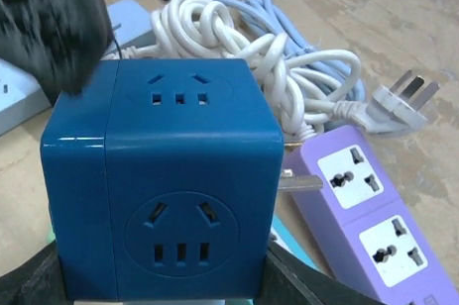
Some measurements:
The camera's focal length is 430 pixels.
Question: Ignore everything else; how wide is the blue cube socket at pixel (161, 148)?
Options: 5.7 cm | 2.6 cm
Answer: 5.7 cm

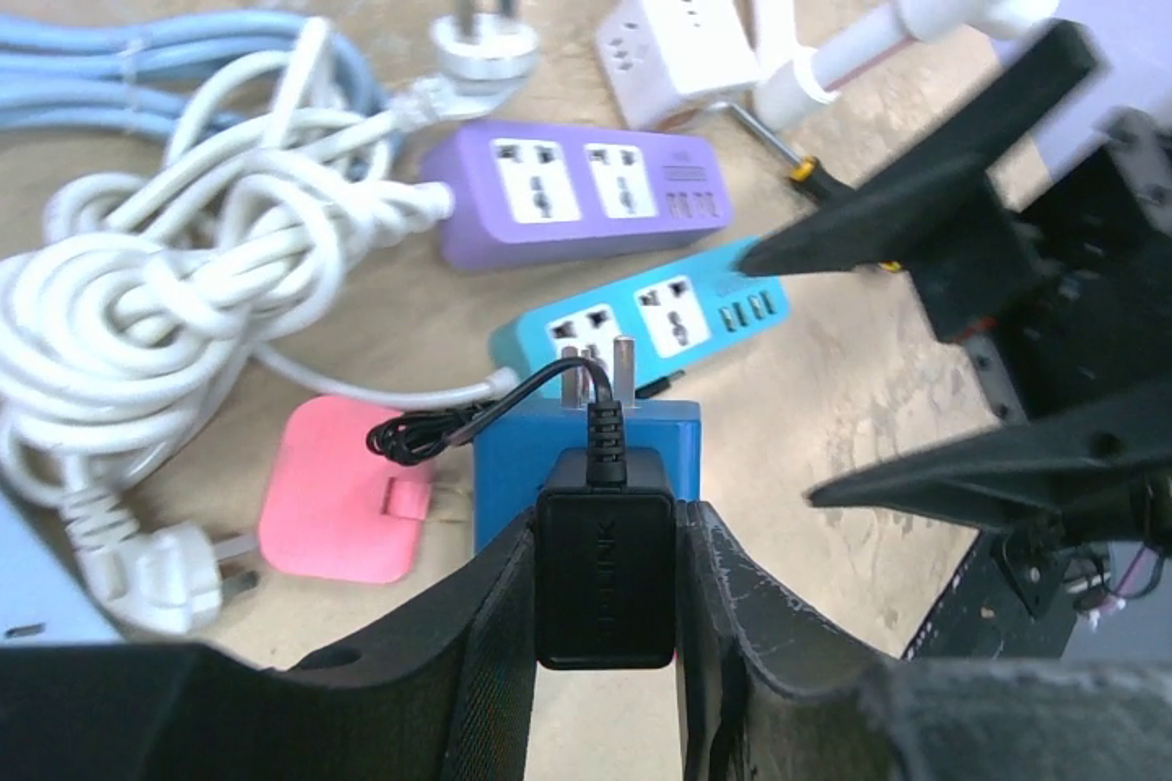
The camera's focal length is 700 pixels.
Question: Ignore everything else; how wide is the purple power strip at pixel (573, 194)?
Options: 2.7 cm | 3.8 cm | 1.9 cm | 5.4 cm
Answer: 5.4 cm

